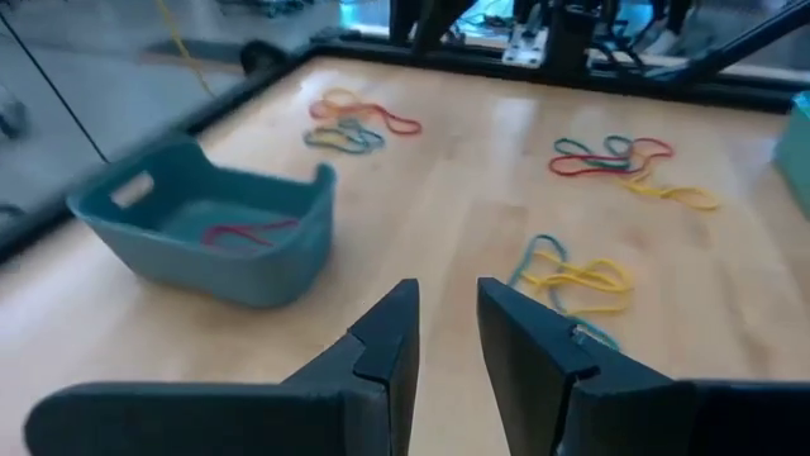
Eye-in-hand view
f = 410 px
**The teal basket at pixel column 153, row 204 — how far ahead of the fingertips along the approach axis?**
~20.2 cm

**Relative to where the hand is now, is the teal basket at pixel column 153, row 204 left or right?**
Left

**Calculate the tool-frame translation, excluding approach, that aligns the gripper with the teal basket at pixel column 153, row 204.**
20.5 cm left and 3.1 cm down

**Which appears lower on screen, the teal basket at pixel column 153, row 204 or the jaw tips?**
The jaw tips

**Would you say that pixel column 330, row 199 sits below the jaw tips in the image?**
No

